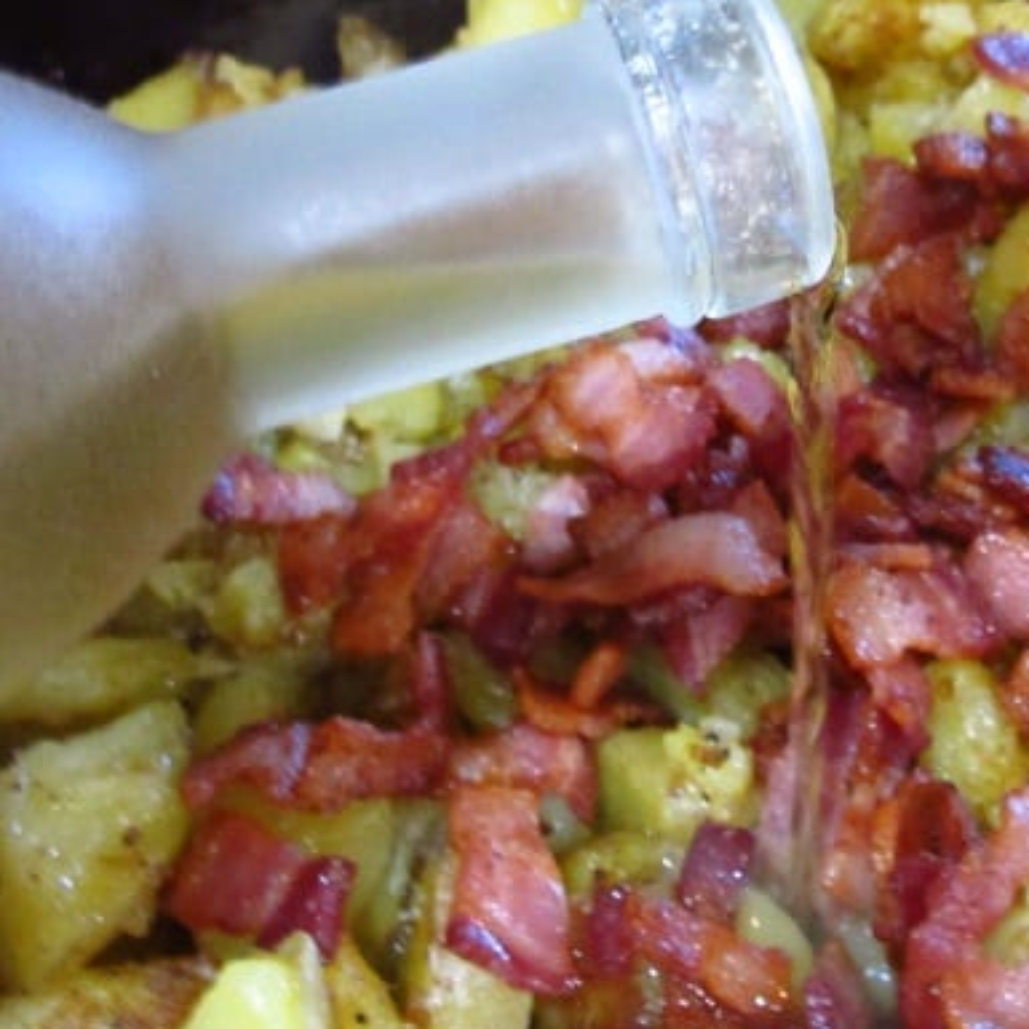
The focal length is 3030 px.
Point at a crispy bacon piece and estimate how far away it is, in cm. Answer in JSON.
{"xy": [974, 915], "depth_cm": 31.1}
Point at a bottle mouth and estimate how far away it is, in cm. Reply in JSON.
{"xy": [730, 134], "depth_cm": 26.5}
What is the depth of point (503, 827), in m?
0.32
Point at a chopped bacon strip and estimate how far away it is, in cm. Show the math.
Location: (672, 565)
Endpoints: (519, 586), (776, 557)
Size in pixels = sqrt((776 - 519)^2 + (586 - 557)^2) = 259 px
Physical size ≈ 2.9 cm
Depth = focal length * physical size / size in pixels = 3030 * 2.9 / 259 = 33.9 cm
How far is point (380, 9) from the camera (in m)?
0.41
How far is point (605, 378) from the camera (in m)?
0.35
